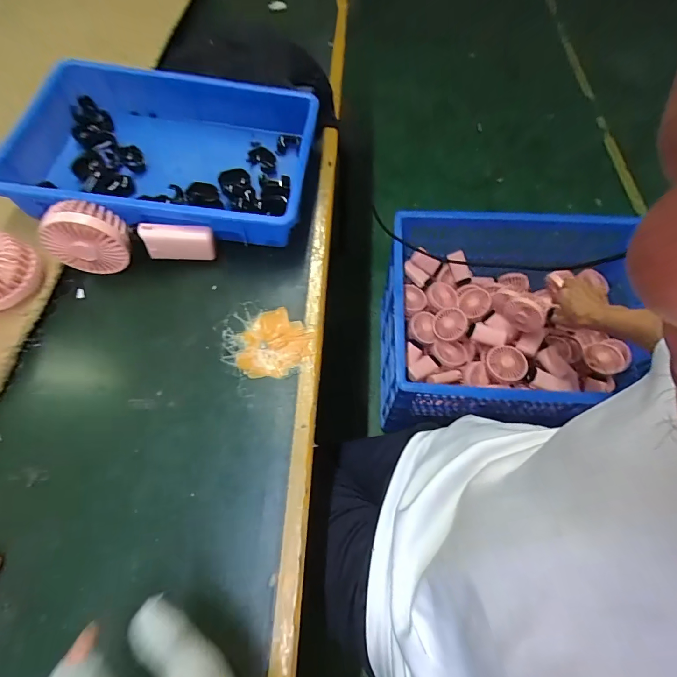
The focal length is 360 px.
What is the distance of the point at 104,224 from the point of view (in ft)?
1.317

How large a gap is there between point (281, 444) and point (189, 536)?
0.115m

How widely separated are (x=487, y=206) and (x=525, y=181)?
17.7 centimetres

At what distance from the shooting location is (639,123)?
165.1 cm

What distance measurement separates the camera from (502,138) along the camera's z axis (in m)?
1.580

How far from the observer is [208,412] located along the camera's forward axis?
0.385m

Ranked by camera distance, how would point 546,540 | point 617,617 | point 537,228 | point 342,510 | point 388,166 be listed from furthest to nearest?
point 388,166
point 537,228
point 342,510
point 546,540
point 617,617

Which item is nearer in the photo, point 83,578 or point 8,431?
point 83,578

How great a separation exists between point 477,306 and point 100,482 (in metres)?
0.867

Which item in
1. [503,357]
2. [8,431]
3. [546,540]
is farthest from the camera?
[503,357]

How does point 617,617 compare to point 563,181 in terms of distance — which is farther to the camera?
point 563,181

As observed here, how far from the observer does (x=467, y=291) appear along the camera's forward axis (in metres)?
0.995

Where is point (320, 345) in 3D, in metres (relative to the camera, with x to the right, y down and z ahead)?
(-0.020, 0.008, 0.421)

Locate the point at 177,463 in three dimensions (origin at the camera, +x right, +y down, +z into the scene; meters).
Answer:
(-0.160, 0.125, 0.364)

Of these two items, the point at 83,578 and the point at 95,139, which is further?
the point at 95,139

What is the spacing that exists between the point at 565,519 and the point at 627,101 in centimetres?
218.4

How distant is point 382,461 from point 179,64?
0.645 meters

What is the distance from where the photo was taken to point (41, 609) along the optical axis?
312 mm

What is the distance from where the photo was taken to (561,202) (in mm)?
1597

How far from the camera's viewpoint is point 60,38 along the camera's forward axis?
3.032 feet

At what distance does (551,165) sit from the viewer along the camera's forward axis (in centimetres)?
158.5

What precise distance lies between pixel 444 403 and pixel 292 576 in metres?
0.572

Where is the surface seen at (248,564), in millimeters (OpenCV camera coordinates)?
(-81, 202, 326)
